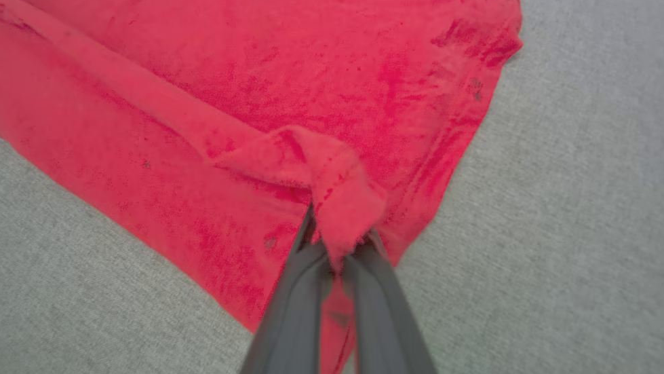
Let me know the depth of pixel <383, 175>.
About 16.5 centimeters
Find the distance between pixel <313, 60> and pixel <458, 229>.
About 12.3 centimeters
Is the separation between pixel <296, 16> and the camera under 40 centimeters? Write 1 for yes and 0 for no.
1
